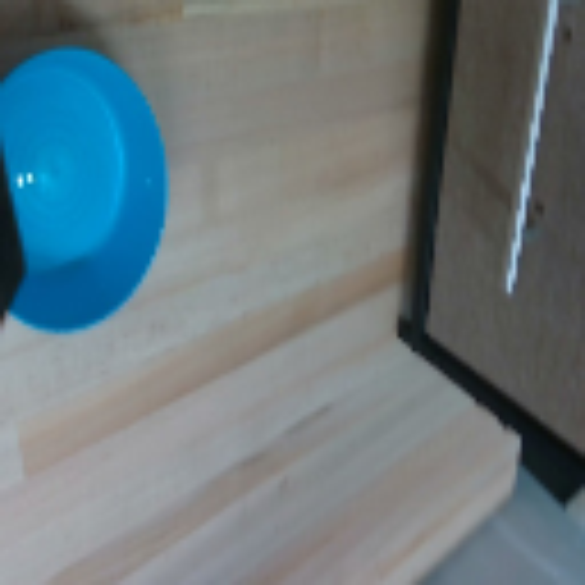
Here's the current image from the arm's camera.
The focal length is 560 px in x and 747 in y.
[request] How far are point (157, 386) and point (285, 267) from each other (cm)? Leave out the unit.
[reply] 13.6
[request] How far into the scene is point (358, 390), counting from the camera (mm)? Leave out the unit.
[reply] 616
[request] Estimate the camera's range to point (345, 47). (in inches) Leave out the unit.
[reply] 19.0
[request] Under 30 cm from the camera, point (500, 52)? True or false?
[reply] false
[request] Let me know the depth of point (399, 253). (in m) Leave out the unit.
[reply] 0.600
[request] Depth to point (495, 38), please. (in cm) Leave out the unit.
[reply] 49.5
